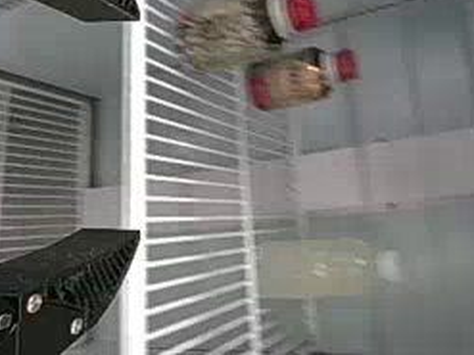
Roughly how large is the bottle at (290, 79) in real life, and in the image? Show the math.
Real span ≈ 12.6 cm
Opposite edges: (251, 89), (355, 63)
Apparent span = √((355 - 251)² + (89 - 63)²) = 107 px
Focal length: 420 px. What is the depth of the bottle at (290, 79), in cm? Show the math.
Depth = focal length × real span / apparent span = 420 × 12.6 / 107 = 49.5 cm
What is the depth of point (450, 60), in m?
0.578
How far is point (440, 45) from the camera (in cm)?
58.6
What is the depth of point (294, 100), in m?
0.498
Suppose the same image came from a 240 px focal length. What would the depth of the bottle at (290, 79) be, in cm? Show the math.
Depth = focal length × real span / apparent span = 240 × 12.6 / 107 = 28.3 cm
